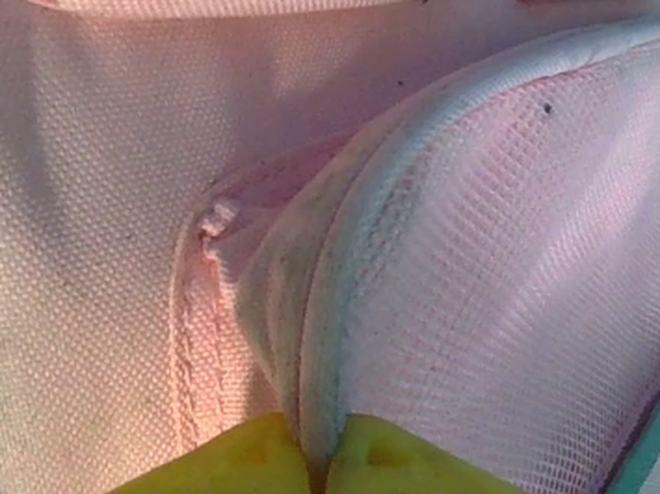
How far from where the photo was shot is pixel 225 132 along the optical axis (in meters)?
0.11

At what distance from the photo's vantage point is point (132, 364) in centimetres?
10.6

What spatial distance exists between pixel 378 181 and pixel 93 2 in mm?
44

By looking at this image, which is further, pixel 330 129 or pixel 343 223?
pixel 330 129

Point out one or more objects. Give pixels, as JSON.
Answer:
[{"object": "mesh-faced pocket", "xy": [532, 273]}]

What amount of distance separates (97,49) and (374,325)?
0.177ft

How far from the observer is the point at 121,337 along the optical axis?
104mm

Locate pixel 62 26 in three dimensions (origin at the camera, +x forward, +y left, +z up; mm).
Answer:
(94, 36, 30)

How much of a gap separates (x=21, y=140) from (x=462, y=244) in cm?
6.6

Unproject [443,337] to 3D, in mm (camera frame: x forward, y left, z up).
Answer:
(115, -18, -14)

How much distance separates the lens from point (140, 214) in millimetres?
103

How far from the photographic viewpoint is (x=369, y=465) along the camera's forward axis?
0.261 ft

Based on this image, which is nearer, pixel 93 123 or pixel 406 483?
pixel 406 483

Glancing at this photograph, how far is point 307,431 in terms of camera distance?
8.4 centimetres

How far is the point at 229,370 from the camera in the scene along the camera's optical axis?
10.7cm

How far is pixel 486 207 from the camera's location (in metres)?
0.12

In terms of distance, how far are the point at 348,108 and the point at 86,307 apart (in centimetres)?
5.7

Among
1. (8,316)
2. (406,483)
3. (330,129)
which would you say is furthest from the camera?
(330,129)
